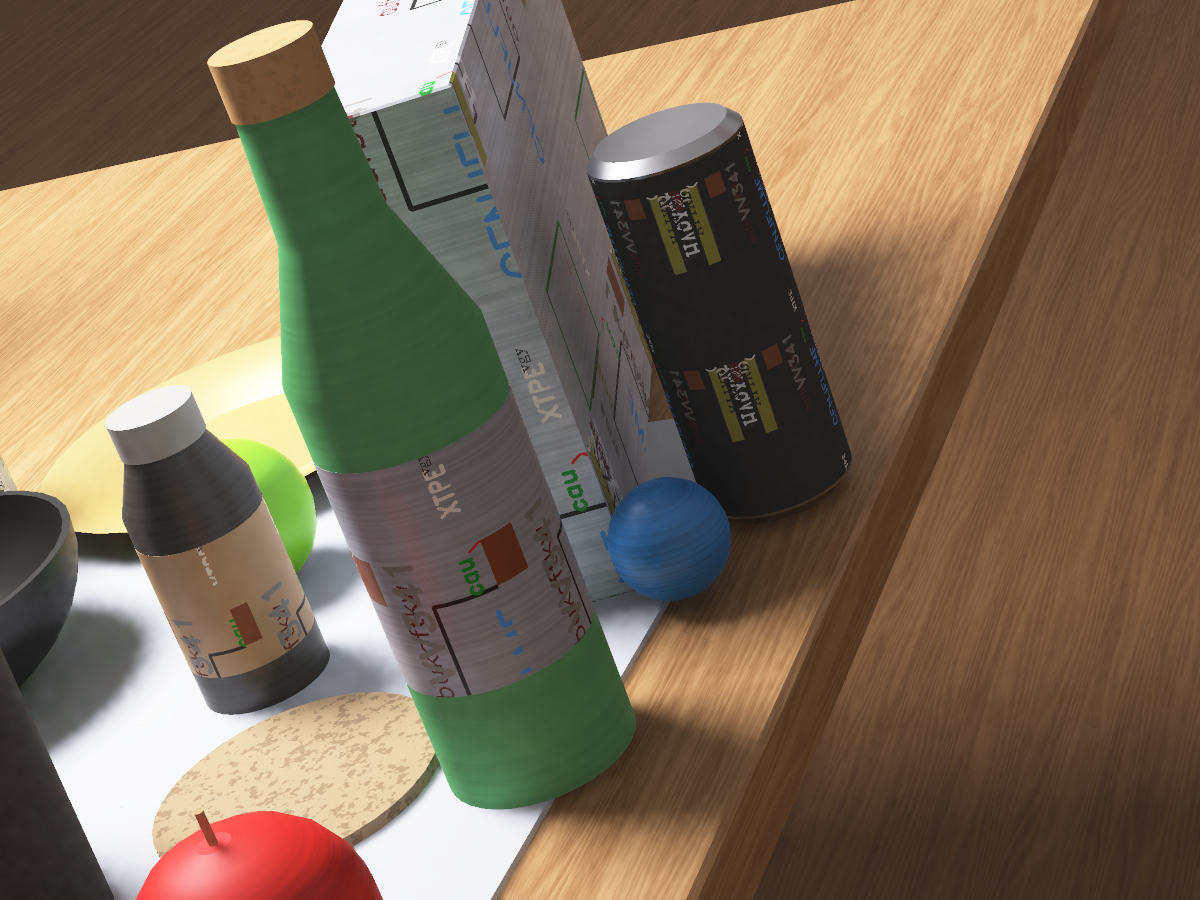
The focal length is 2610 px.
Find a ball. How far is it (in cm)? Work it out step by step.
Position in the image: (669, 538)
Endpoints: (614, 511), (723, 566)
Size in the image = √((723 - 614)² + (566 - 511)²) = 122 px
Real size ≈ 3.9 cm
Depth = focal length · real size / size in the image = 2610 · 3.9 / 122 = 83.4 cm
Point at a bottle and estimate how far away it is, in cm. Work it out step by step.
Position in the image: (423, 452)
Endpoints: (251, 34), (565, 793)
Size in the image = √((565 - 251)² + (793 - 34)²) = 821 px
Real size ≈ 23.5 cm
Depth = focal length · real size / size in the image = 2610 · 23.5 / 821 = 74.7 cm
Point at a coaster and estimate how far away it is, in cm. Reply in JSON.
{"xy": [310, 769], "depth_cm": 81.7}
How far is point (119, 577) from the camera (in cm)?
101.5
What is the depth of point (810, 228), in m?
1.112
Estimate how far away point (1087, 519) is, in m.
2.168
